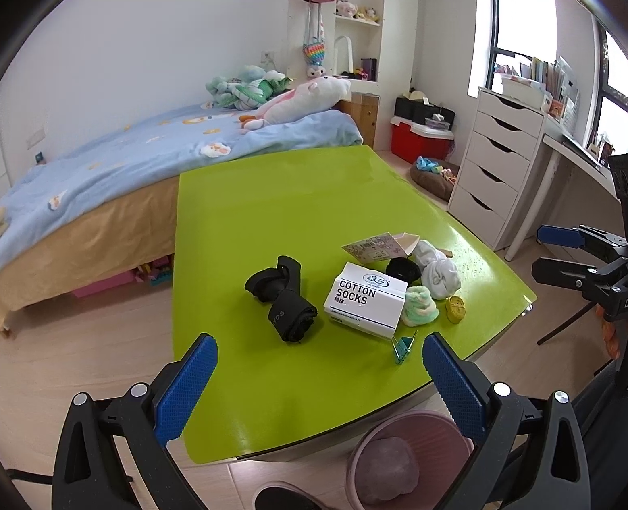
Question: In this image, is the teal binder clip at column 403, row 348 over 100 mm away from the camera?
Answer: yes

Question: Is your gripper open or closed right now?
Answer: My gripper is open, with its two blue-padded jaws spread wide apart.

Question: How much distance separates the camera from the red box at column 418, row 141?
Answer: roughly 1481 mm

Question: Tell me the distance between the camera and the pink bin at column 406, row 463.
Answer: roughly 353 mm

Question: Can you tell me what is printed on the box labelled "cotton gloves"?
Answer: The box isn't labelled "cotton gloves"; it reads "Union Socks".

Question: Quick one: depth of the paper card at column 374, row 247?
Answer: roughly 256 mm

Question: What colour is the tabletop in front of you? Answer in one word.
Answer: Green

